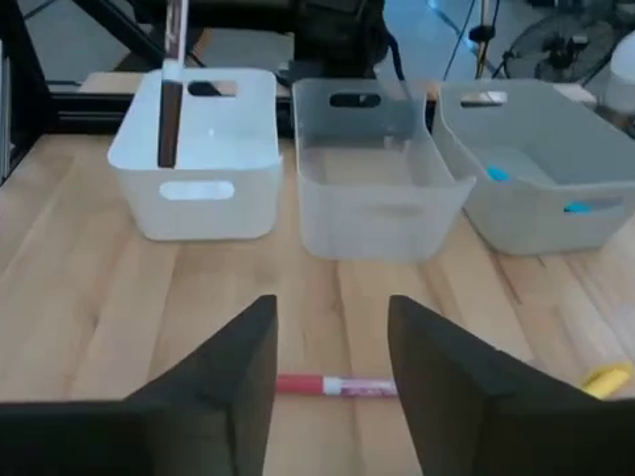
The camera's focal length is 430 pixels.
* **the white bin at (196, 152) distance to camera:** 47.4 cm
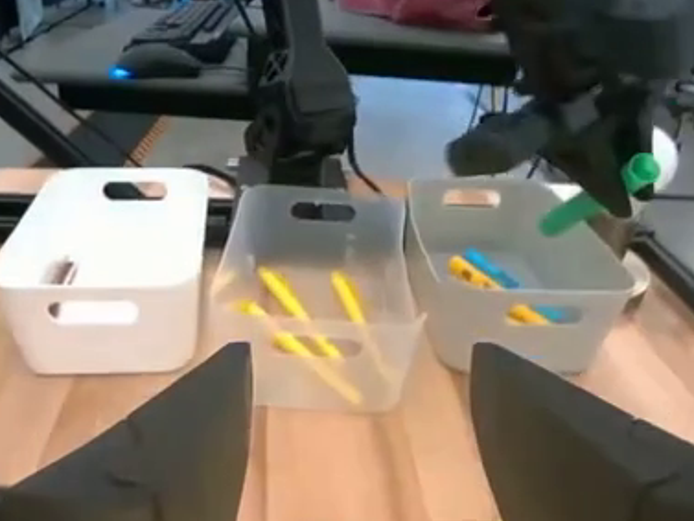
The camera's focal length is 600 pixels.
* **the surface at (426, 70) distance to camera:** 85.7 cm
